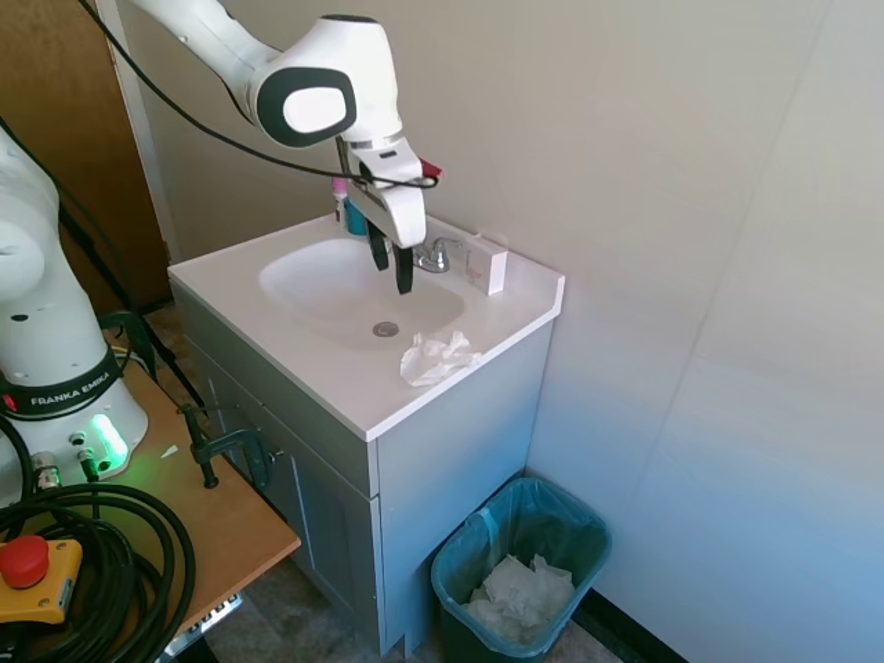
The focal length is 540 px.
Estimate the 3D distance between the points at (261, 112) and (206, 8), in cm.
13.7
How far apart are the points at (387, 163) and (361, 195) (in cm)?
12.2
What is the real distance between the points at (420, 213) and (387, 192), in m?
0.049
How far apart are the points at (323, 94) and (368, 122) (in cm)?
7.1
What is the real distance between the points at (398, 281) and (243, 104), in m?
0.291
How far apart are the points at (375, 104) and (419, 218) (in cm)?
14.2
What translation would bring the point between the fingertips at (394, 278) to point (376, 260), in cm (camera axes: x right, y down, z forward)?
-2.9, -2.9, 1.8
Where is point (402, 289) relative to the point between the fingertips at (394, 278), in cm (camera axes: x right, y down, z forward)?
1.5, 2.0, -4.1
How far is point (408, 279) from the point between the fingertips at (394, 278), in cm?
5.3
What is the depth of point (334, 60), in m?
0.600
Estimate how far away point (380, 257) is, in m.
0.838
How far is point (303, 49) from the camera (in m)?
0.594
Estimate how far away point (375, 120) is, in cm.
65.2
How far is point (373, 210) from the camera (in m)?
0.734
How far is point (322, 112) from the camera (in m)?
0.601
